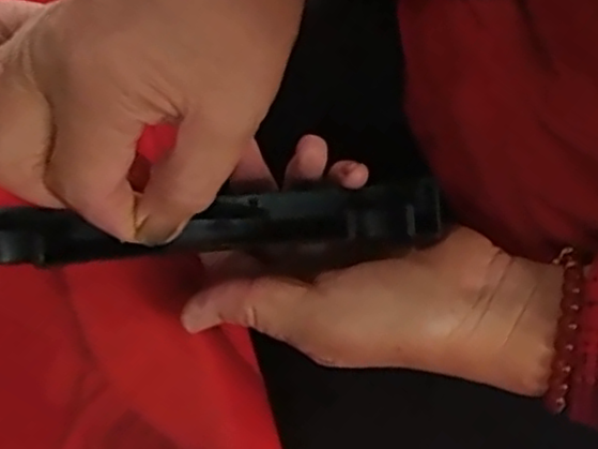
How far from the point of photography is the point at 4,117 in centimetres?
25.4

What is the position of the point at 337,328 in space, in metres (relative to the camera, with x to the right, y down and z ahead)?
(0.015, 0.039, 0.281)

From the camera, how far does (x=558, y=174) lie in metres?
0.31

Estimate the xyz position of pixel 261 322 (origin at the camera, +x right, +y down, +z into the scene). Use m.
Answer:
(-0.014, 0.038, 0.296)

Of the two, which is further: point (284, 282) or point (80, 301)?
point (80, 301)

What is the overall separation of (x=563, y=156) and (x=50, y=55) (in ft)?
0.67

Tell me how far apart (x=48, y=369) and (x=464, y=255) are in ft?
0.59

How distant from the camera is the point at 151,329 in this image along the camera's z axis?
32.9 centimetres

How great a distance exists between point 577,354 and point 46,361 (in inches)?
8.61

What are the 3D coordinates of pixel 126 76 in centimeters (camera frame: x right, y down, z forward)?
(-5.2, -4.6, 23.6)

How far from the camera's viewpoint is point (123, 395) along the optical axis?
32.4 centimetres

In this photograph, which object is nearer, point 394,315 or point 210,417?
point 394,315

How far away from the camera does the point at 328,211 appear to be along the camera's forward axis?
1.074ft

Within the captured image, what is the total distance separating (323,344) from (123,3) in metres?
0.14

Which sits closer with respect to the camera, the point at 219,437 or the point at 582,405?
the point at 582,405

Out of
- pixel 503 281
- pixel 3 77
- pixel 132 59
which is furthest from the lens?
pixel 503 281

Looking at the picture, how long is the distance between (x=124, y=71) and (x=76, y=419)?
159 millimetres

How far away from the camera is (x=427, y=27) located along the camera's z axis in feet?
1.16

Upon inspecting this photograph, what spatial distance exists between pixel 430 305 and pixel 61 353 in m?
0.16

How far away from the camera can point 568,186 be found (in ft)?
1.01

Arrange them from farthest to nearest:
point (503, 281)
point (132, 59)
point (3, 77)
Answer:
point (503, 281) → point (3, 77) → point (132, 59)

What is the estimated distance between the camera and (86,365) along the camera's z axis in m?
0.33

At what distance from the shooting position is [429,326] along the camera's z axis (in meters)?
0.28
